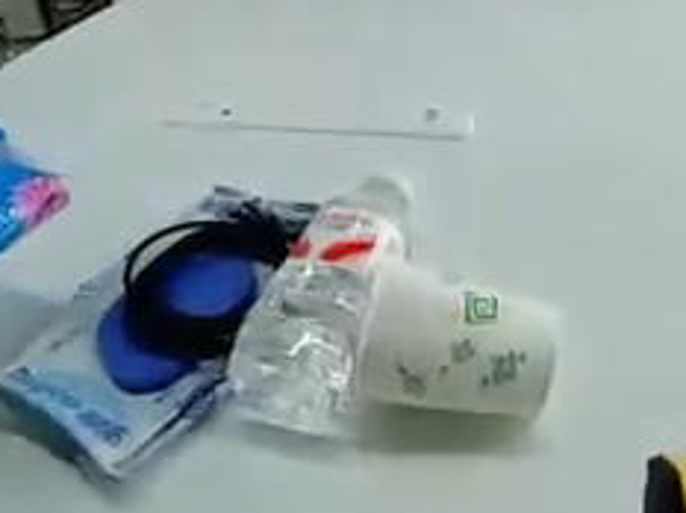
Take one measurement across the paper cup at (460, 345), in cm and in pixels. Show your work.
Physical size ≈ 5.4 cm
Edges: (446, 409), (473, 288)
Size in the image = √((473 - 446)² + (409 - 288)²) = 124 px
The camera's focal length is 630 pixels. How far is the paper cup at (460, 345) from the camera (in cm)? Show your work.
Distance = focal length · physical size / size in the image = 630 · 5.4 / 124 = 27.4 cm
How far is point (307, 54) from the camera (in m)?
0.731
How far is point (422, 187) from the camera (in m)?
0.458
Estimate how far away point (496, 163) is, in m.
0.469
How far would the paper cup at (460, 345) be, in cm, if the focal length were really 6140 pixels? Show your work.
Distance = focal length · physical size / size in the image = 6140 · 5.4 / 124 = 267.4 cm
